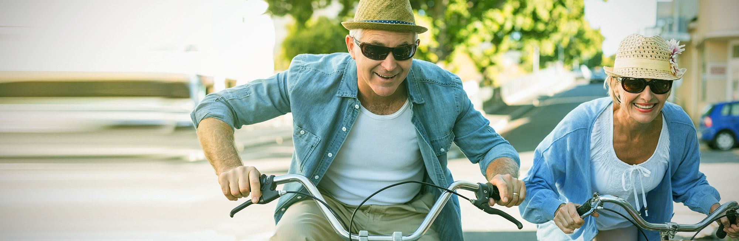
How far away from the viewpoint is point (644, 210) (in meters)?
2.93

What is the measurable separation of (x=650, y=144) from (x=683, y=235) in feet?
15.6

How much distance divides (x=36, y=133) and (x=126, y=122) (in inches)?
75.4

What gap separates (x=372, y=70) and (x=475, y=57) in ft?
65.7

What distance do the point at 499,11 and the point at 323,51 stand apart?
30.9 ft

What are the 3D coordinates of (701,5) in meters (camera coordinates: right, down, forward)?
(13.62, -4.71, 23.20)

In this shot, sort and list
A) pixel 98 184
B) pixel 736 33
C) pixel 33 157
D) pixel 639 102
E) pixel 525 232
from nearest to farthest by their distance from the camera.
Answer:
pixel 639 102, pixel 525 232, pixel 98 184, pixel 33 157, pixel 736 33

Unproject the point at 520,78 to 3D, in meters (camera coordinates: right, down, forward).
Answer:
(11.14, -3.14, 41.78)

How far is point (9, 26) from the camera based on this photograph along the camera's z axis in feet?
39.9

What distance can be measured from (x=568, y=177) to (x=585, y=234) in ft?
1.00

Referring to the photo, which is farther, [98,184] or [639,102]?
[98,184]

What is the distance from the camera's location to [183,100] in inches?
770

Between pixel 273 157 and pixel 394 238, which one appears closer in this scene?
pixel 394 238

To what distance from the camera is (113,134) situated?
12.9 meters

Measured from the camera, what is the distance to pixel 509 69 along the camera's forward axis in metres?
44.0

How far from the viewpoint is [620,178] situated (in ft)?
8.99

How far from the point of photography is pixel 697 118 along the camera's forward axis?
79.1ft

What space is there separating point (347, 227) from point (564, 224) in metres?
1.01

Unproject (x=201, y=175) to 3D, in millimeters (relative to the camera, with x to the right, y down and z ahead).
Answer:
(-3594, 1186, 12117)

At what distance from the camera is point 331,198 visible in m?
2.79

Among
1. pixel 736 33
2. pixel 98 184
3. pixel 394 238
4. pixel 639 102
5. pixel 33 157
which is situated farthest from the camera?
pixel 736 33

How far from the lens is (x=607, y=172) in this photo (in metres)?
2.76
